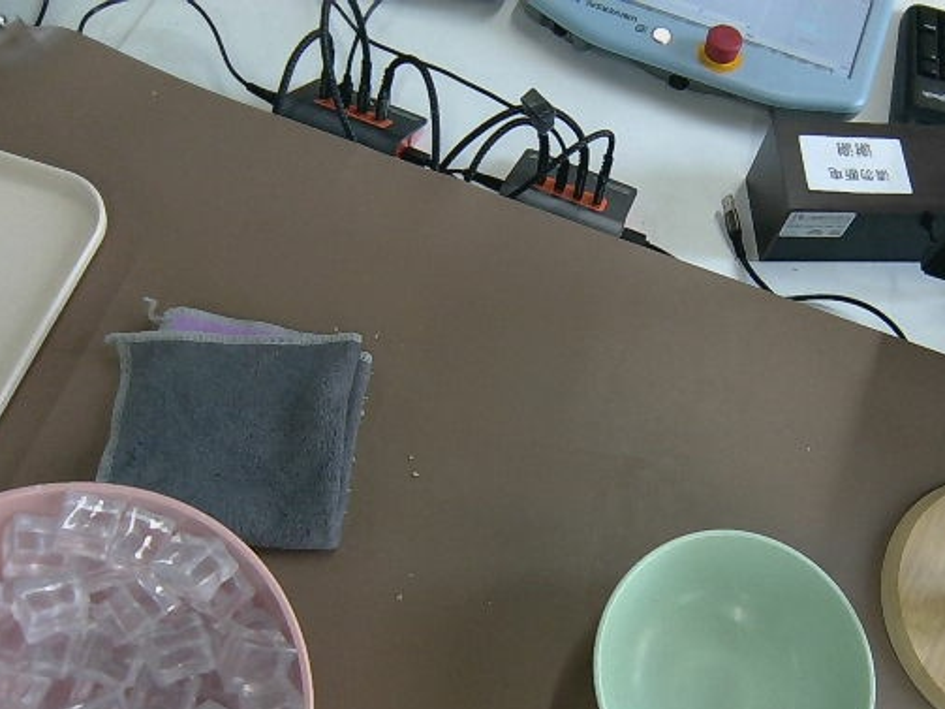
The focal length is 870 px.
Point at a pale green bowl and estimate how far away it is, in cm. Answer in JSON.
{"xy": [731, 659], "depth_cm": 44.9}
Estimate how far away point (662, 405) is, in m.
0.51
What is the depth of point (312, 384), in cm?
47.4
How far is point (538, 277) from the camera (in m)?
0.53
